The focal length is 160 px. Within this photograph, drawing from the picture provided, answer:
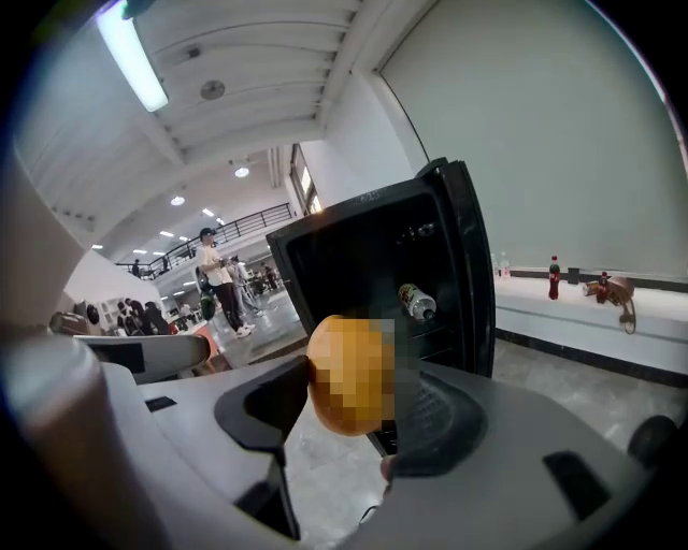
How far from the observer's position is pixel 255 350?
2104 millimetres

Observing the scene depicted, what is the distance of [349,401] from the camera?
0.087 m

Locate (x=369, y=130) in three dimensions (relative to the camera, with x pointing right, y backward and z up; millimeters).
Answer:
(235, -1344, 1491)

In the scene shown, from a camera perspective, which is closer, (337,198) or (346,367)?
(346,367)

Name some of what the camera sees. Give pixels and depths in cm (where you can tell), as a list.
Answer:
- black fridge [376,269]
- orange [349,374]: 9.4 cm

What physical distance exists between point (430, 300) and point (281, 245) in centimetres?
44.0

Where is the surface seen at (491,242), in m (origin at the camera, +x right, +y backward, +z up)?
(1.144, -1.023, 0.263)

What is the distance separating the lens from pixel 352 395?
88 millimetres

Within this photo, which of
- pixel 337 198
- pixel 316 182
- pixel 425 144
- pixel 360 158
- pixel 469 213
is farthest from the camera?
pixel 316 182

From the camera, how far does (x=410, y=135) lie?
45.23 inches

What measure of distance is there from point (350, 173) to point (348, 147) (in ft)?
1.113

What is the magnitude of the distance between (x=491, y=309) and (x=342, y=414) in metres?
0.367

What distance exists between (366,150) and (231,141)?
1867mm

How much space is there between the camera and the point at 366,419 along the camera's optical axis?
0.081m

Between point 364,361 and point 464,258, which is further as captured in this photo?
point 464,258

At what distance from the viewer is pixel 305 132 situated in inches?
78.42

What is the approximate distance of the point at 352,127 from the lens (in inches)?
60.32

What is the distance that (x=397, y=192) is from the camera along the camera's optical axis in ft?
0.985
